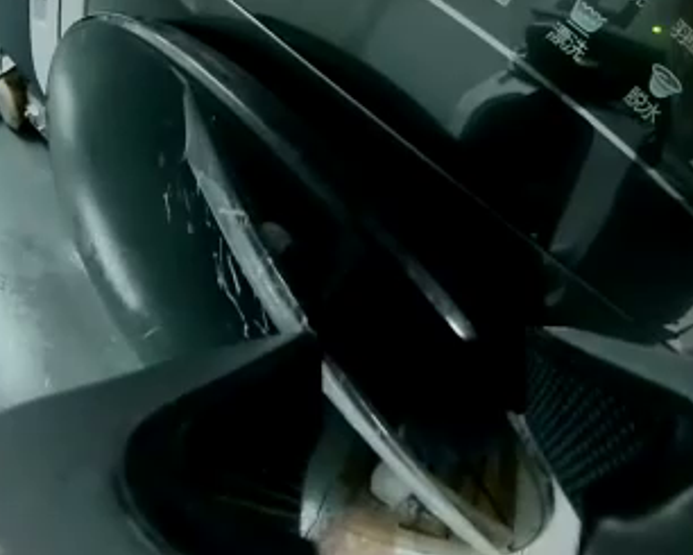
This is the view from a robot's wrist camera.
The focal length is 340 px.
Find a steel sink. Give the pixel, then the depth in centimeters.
Can't see any steel sink.
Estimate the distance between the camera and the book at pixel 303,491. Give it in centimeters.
Not in view.
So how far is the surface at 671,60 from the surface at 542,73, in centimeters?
Approximately 3.6 cm.
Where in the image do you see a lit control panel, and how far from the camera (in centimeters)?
601,10, 5.1 cm
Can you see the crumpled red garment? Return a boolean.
False
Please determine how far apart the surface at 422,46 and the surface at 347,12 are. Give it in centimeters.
Approximately 2.9 cm.
